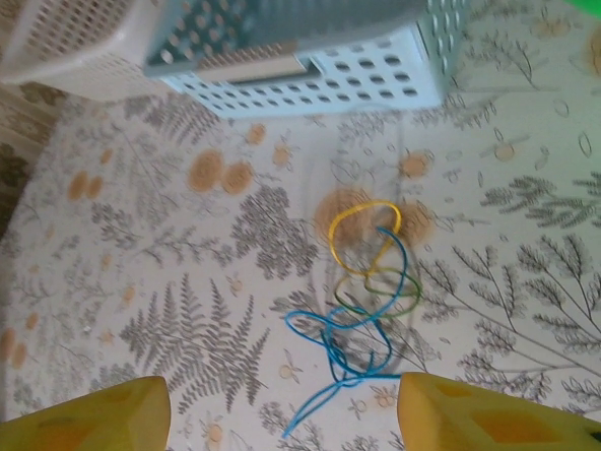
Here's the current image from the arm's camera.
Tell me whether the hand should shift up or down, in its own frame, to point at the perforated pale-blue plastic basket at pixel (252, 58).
You'd move up.
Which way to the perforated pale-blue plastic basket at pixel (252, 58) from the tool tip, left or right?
Confirmed: left.
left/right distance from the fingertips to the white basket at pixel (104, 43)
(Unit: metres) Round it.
Maybe 0.13m to the left.
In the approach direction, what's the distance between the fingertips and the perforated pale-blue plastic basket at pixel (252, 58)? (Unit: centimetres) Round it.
Something like 18cm.
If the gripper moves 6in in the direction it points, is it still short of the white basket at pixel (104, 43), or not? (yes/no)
Yes.
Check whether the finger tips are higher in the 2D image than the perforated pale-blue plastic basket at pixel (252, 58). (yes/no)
No.
